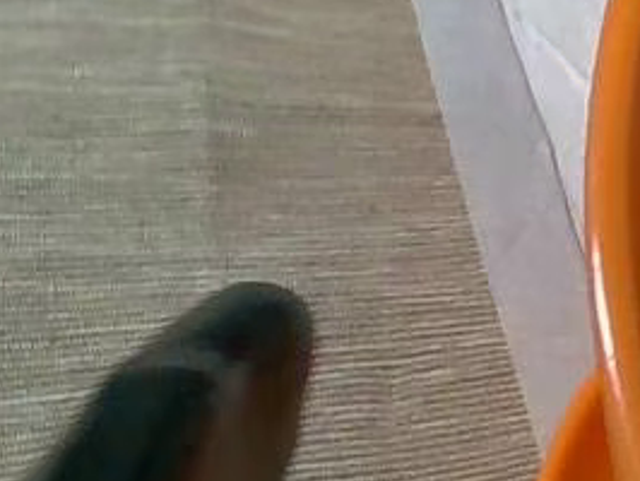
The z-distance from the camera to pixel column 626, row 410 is 80 mm.
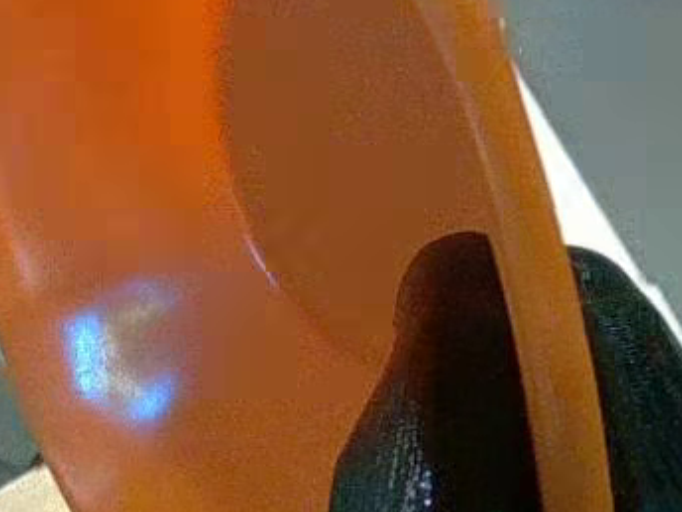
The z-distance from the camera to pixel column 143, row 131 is 179 mm.
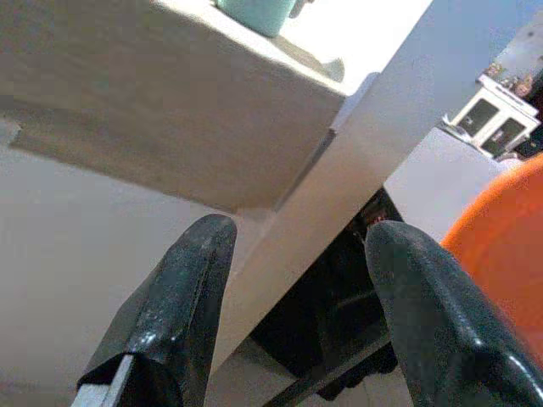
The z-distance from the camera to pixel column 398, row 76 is 319 mm.
